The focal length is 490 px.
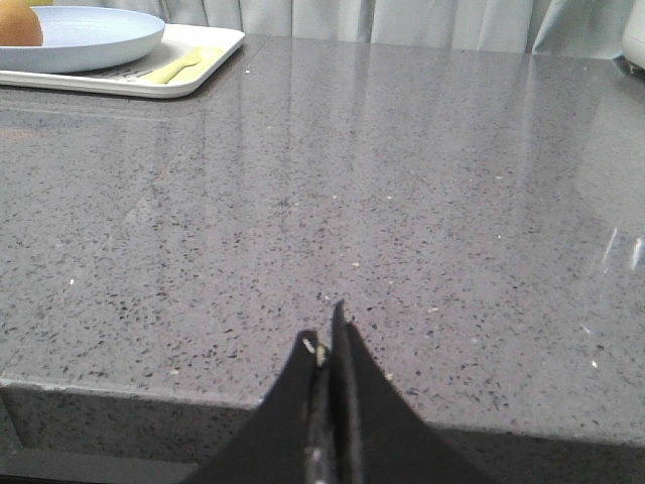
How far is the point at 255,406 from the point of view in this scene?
175 mm

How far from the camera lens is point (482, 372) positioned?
19.5 centimetres

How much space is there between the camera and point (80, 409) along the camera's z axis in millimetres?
180

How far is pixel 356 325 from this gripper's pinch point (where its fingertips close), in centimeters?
9.7

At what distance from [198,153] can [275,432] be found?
303mm

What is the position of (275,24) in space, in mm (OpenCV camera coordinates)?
(-62, -292, 708)

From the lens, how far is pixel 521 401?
184mm

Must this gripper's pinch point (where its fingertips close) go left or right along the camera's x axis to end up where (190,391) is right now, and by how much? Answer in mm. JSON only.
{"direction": "left", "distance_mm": 49}

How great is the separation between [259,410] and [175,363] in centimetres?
12.1

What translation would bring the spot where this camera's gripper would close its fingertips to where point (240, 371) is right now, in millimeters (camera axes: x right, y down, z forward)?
(-33, 21, 71)

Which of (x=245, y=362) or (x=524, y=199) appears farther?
(x=524, y=199)

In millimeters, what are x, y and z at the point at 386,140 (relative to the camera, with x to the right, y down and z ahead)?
(54, -71, 395)

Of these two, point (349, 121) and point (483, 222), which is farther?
point (349, 121)

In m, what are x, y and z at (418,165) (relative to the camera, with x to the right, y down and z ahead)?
(0.072, -0.046, 0.357)

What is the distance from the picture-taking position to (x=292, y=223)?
0.281m

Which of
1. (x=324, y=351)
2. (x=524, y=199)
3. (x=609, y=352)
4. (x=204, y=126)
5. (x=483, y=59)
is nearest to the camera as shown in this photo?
(x=324, y=351)

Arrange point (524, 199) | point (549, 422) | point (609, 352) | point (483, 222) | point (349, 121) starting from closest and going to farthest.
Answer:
point (549, 422)
point (609, 352)
point (483, 222)
point (524, 199)
point (349, 121)

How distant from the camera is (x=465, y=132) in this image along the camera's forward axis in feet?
1.382

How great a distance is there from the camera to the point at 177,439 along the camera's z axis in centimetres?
18.3

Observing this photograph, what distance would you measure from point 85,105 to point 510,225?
1.151ft

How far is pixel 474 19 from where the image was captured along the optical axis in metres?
0.691

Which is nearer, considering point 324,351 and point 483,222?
point 324,351

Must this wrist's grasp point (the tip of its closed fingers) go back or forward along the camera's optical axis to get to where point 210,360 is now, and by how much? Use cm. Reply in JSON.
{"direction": "forward", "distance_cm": 7.5}

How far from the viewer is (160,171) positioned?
1.066ft

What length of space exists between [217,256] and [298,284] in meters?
0.046

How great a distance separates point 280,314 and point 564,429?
0.379 feet

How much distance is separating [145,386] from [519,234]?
0.697 feet
